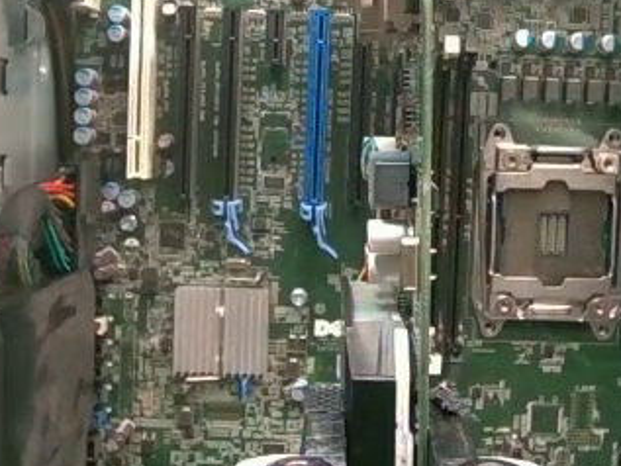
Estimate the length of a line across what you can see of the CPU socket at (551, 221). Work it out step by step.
Real size ≈ 8.4 cm
Edge pixels: (549, 321), (554, 147)
Size in pixels = √((554 - 549)² + (321 - 147)²) = 174 px
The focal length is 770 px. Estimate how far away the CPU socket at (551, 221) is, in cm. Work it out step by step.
Depth = focal length · real size / size in pixels = 770 · 8.4 / 174 = 37.2 cm
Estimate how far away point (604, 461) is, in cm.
38.0
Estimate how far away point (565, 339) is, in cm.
37.6
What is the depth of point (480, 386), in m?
0.377
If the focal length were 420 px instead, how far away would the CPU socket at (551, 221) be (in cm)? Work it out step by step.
Depth = focal length · real size / size in pixels = 420 · 8.4 / 174 = 20.3 cm
